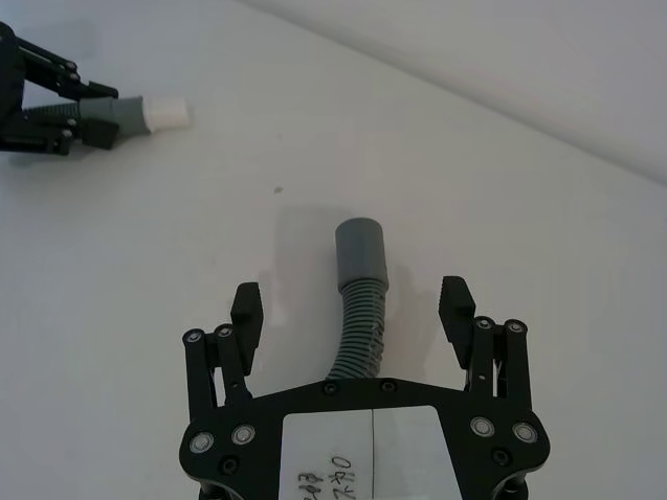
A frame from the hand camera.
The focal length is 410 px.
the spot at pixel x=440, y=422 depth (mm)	105
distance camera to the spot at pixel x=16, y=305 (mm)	220
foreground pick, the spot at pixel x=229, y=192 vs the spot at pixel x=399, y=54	spot at pixel x=229, y=192
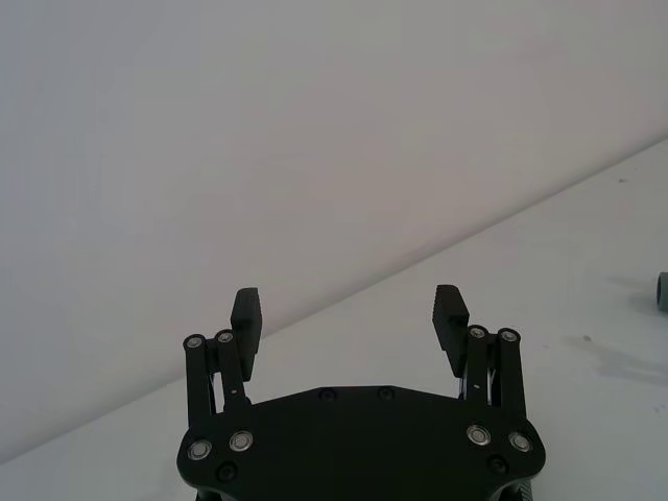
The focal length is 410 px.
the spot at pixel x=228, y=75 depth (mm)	283
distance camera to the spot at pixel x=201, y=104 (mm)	284
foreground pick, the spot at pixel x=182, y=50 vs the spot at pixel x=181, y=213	spot at pixel x=182, y=50
